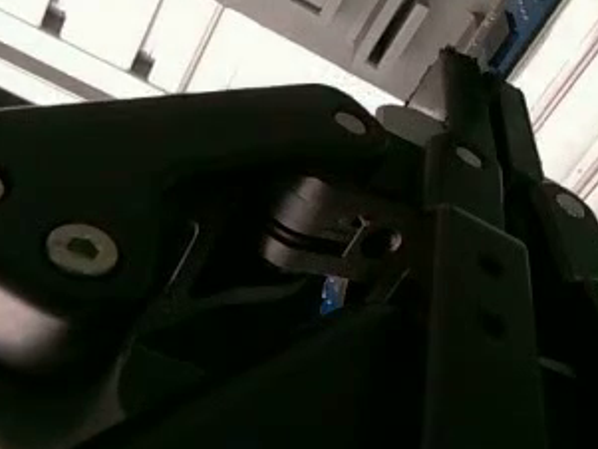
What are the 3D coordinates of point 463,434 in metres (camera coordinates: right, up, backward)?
(0.015, -0.019, -0.071)

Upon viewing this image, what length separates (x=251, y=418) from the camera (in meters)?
0.073

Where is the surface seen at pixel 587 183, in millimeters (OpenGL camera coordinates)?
(131, 18, -345)

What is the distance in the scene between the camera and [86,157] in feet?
0.291

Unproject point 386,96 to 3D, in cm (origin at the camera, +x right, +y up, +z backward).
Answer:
(3.8, 5.5, -33.4)

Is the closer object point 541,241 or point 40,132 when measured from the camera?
point 40,132

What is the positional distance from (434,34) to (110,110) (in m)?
0.234

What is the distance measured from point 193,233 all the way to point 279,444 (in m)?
0.038

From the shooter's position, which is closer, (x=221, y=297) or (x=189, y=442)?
(x=189, y=442)

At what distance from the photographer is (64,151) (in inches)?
3.47

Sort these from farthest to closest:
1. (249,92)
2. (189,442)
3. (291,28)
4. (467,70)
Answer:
(291,28) > (467,70) > (249,92) > (189,442)

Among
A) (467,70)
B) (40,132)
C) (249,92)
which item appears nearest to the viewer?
(40,132)

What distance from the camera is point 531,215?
12.4 centimetres

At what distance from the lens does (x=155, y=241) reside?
0.271 ft

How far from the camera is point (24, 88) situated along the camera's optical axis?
36.0 cm

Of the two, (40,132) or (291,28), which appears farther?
(291,28)

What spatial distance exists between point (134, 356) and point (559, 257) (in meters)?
0.062

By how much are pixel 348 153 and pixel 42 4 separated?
26.8cm

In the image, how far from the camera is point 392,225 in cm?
11.2

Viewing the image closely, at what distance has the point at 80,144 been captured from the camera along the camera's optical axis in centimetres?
9.0

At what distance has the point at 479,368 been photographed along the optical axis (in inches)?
3.12

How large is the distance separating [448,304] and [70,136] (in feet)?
0.149

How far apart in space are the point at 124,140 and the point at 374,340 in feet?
0.120
